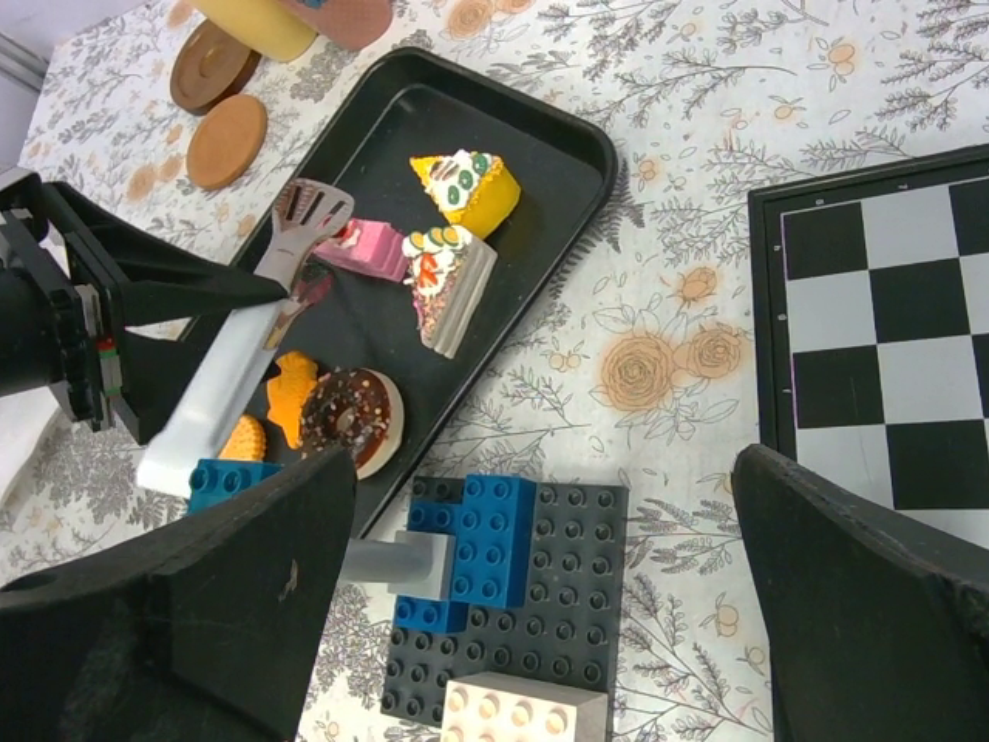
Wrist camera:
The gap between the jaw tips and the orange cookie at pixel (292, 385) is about 334 millimetres.
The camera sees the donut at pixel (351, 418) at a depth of 390 millimetres.
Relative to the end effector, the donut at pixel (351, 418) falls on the left.
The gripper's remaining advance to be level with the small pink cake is 249 millimetres.
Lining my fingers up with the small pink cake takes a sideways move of 117 millimetres to the left.
